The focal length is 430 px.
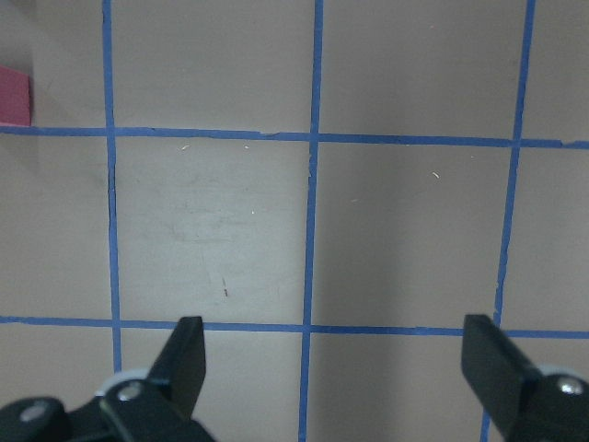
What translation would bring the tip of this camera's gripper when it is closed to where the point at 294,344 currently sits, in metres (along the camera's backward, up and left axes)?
(-0.390, -0.121, 0.021)

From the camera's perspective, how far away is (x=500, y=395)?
0.116 metres

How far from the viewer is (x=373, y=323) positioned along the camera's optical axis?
545mm

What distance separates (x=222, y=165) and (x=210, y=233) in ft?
0.276

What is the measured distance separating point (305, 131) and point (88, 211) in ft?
0.913

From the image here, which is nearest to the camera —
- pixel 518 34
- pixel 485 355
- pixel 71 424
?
pixel 71 424

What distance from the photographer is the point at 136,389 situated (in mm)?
100

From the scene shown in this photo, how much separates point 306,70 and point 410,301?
0.308 m

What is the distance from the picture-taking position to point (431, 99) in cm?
50.2

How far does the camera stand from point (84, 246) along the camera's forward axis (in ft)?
1.729

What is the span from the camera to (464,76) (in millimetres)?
498

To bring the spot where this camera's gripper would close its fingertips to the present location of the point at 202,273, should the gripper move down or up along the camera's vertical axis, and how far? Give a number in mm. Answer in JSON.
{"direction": "down", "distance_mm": 28}

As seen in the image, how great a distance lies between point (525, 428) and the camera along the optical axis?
3.12 inches

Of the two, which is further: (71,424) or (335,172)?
(335,172)

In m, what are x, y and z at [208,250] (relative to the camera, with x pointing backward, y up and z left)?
(-0.529, -0.037, 0.115)

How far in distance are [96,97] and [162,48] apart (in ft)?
0.316

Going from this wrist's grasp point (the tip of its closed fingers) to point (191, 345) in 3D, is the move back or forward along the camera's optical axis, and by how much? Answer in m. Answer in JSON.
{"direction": "back", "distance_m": 0.031}

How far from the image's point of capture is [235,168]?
1.685 ft

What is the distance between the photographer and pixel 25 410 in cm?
9.1

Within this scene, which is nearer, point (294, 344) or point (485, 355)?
point (485, 355)

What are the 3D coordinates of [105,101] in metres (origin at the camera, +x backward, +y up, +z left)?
(-0.500, 0.137, 0.229)

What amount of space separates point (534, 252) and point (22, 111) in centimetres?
63.0

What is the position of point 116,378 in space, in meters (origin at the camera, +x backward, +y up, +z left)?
(-0.555, -0.206, 0.240)

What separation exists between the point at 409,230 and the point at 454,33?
0.233m

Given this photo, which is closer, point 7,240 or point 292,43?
point 292,43

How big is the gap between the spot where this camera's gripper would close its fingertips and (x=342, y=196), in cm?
36.8

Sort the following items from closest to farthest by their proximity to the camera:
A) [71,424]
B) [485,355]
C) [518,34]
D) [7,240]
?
1. [71,424]
2. [485,355]
3. [518,34]
4. [7,240]
